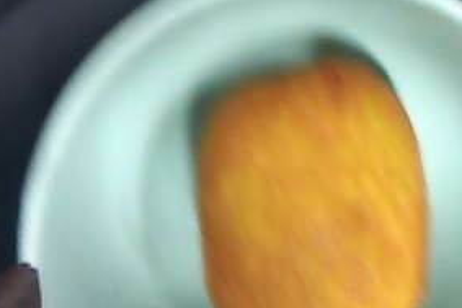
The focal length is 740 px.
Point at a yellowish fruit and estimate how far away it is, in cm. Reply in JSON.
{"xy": [309, 211], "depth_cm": 17.0}
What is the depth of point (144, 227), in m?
0.199
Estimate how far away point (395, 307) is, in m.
0.176
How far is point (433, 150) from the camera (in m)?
0.196
